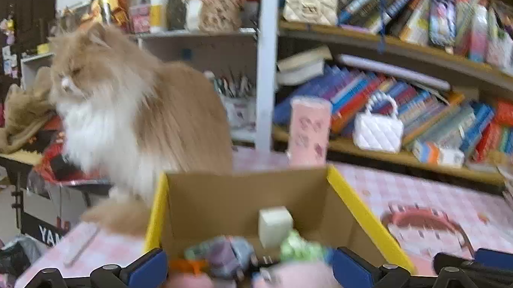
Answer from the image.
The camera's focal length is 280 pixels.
Would a camera move just long enough to touch the white cube at x=275, y=226 be too short to touch the white handbag? yes
Should a centred tool travel away from or towards the left side of the frame to grab the long-haired orange-and-white cat? towards
Camera's view: is rightward or leftward the way to push the white handbag so it ends up touching the white cube at x=275, y=226? leftward
An arrow drawn on the photo from the long-haired orange-and-white cat to the pink cylinder at x=308, y=132 points which way horizontally, right or left? right
Would nudging the white handbag rightward in the camera's view give it more room from the white cube at x=275, y=226? yes
